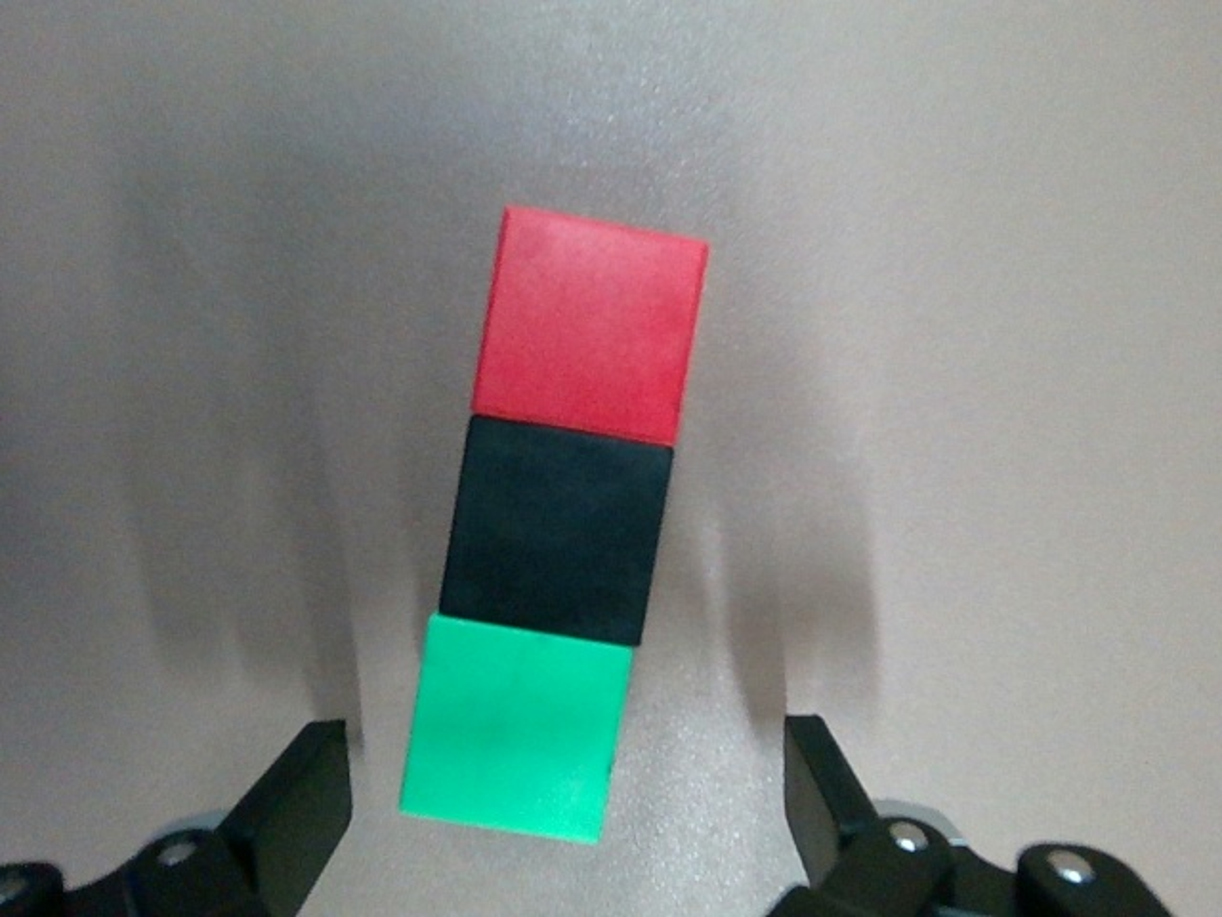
[request] Ignore everything else; how wide is the red cube, in metres?
[reply] 0.032
[request] Could you estimate how far the red cube is from the camera, in metres?
[reply] 0.114
